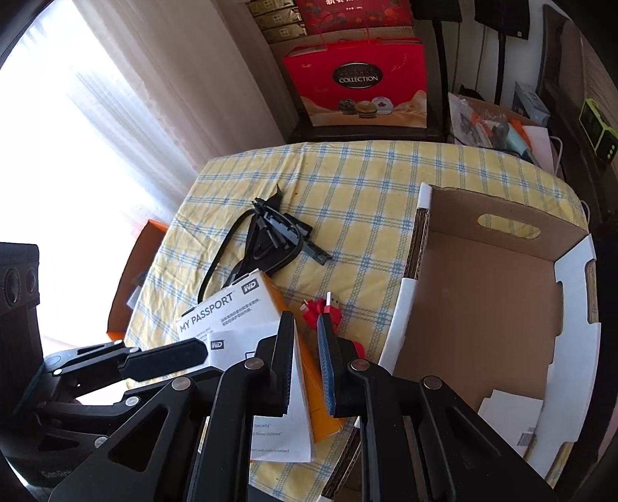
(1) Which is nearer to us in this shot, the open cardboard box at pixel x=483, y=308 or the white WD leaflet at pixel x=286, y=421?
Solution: The closer one is the white WD leaflet.
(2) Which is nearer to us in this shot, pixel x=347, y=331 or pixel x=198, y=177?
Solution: The closer one is pixel x=347, y=331.
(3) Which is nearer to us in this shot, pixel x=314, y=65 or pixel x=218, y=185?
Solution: The closer one is pixel x=218, y=185.
